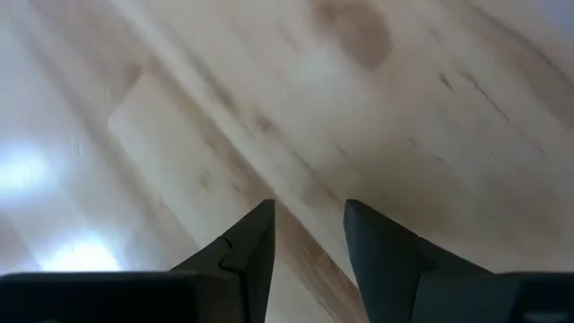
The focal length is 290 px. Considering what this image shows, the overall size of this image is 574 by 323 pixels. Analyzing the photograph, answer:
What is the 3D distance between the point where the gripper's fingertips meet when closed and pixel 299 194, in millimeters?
11

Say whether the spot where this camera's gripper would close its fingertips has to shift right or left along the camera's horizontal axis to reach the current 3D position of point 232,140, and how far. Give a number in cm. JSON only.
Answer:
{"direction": "left", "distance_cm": 3.4}

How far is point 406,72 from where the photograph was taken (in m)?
0.101

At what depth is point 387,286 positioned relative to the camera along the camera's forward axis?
7.2 cm

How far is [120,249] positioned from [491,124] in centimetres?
16.7

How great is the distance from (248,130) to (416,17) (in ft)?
0.241

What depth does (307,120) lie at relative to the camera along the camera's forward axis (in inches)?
4.42

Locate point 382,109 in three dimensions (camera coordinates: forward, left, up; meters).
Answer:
(0.104, -0.034, 0.020)

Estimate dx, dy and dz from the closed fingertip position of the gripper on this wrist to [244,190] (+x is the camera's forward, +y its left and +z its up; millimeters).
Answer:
(12, 29, 8)

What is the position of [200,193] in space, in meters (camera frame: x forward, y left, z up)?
(0.128, 0.039, -0.013)

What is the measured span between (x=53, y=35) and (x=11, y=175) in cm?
8.2

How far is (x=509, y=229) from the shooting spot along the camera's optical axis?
95mm

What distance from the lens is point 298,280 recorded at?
11.7cm

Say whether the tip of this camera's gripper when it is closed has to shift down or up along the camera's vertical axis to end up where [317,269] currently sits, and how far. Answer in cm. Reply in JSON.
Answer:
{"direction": "down", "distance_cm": 2.3}

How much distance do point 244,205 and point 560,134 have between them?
0.112m

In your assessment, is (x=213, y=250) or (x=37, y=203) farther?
(x=37, y=203)

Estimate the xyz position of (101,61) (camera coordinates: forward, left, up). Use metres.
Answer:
(0.139, 0.090, 0.050)

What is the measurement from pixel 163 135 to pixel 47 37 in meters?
0.086

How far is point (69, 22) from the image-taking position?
0.143 metres

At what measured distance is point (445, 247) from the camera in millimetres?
101

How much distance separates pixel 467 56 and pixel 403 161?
0.131ft

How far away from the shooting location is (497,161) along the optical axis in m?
0.095

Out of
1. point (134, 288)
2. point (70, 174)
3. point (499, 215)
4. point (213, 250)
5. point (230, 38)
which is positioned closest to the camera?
point (134, 288)

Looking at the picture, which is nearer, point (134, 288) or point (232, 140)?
point (134, 288)

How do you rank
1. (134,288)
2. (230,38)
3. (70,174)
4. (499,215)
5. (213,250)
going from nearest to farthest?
(134,288)
(213,250)
(499,215)
(230,38)
(70,174)

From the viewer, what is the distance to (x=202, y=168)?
0.415 feet

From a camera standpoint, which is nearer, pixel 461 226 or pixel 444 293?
pixel 444 293
